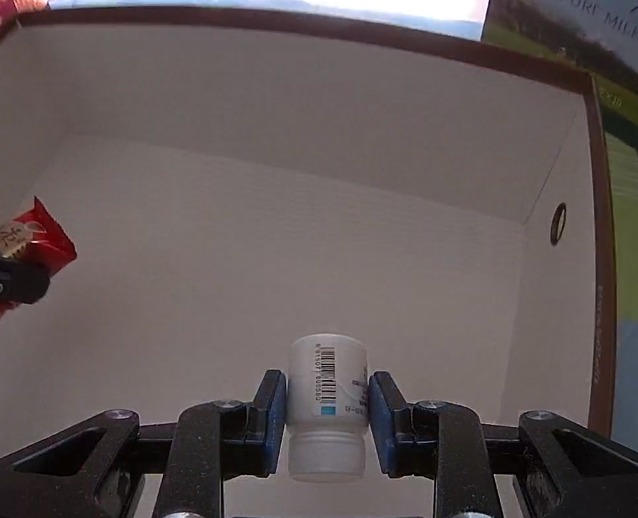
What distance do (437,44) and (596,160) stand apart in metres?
0.088

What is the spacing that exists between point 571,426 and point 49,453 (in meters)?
0.097

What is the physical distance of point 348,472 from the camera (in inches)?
4.57

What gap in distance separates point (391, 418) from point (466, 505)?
0.043 metres

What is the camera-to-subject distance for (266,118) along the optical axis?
0.272 meters

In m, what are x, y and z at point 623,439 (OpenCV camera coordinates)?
(0.162, 0.096, 0.214)

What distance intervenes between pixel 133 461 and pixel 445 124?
21.0cm

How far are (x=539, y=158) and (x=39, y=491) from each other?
24.4 cm

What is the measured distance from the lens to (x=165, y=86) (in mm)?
272

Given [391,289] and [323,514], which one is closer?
[323,514]

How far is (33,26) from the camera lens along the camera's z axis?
25.3cm

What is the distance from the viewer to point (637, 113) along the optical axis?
0.297m

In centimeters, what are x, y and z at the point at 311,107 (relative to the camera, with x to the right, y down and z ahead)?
(-0.4, -8.0, 25.5)

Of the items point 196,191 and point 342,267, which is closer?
point 342,267

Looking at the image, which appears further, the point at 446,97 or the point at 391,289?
the point at 391,289

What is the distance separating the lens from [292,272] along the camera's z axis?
0.271 metres

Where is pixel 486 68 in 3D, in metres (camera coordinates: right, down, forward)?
(0.075, -0.086, 0.201)

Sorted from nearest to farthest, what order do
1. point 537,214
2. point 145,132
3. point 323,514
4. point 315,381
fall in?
point 315,381
point 323,514
point 537,214
point 145,132

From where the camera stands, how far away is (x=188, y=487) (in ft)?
0.218

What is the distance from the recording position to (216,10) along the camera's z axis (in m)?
0.224

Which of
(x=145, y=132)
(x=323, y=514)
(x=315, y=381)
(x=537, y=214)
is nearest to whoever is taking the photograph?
(x=315, y=381)

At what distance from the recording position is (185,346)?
0.252m

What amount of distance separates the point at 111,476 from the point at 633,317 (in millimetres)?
286
